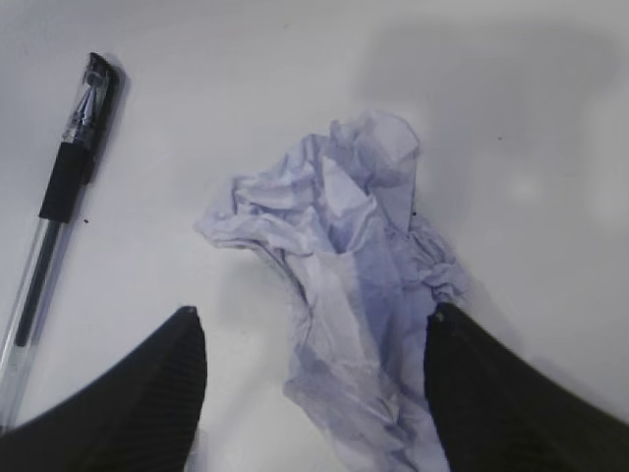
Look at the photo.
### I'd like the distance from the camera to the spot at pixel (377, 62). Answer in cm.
Roughly 19.2 centimetres from the viewpoint.

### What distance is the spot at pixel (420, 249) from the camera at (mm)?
162 millimetres.

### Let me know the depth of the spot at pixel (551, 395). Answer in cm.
7.8 centimetres.

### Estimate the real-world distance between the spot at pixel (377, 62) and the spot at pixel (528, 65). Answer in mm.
About 57 millimetres apart.

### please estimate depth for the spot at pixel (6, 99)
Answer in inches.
8.0 inches, roughly.

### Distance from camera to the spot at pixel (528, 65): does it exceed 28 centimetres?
no

